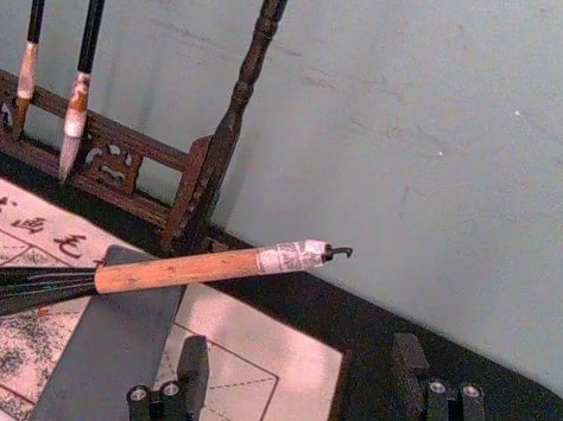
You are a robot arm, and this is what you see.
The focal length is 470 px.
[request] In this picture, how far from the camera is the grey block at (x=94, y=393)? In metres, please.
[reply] ~0.195 metres
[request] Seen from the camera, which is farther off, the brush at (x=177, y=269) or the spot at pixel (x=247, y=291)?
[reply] The spot at pixel (x=247, y=291)
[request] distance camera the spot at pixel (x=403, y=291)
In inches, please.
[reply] ~17.4 inches
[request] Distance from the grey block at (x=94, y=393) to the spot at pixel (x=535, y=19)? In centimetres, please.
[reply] ~36.5 centimetres
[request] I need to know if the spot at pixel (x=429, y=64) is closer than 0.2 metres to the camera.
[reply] No
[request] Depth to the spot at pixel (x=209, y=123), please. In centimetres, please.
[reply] ~43.4 centimetres
